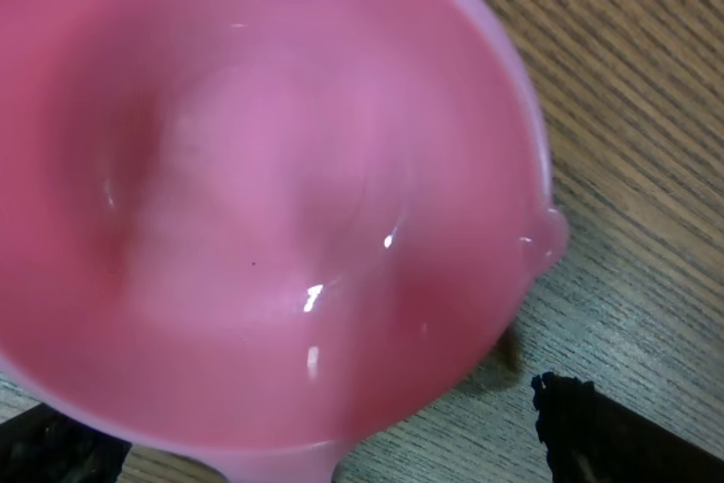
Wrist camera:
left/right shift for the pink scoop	19mm to the left.
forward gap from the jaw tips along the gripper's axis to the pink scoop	6mm.
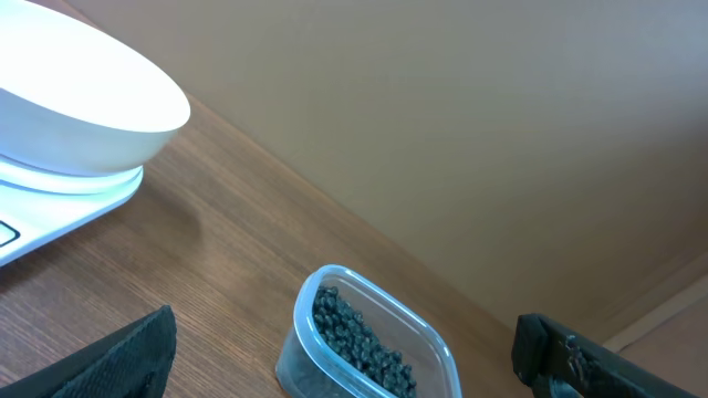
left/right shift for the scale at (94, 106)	245mm to the left.
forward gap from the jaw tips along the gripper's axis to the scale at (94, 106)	270mm.
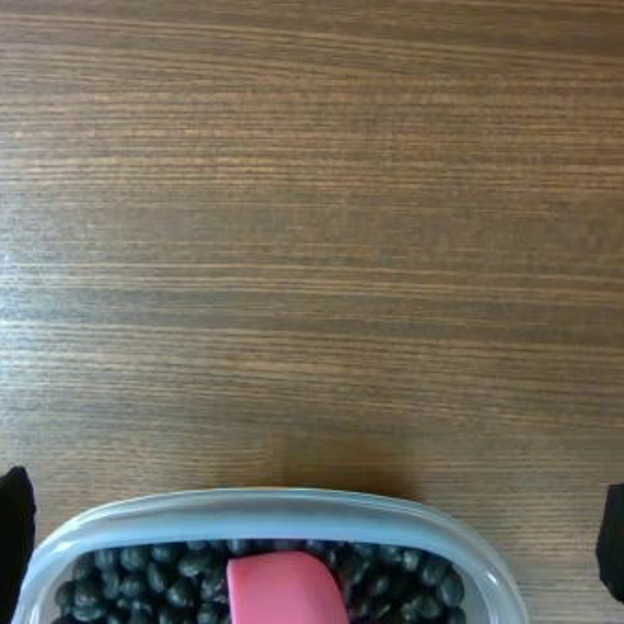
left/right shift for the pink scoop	13mm to the left.
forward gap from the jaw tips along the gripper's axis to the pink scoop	59mm.
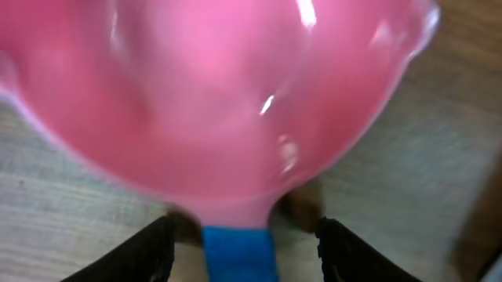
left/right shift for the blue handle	3mm to the left.
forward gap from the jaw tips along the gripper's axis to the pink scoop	11mm.
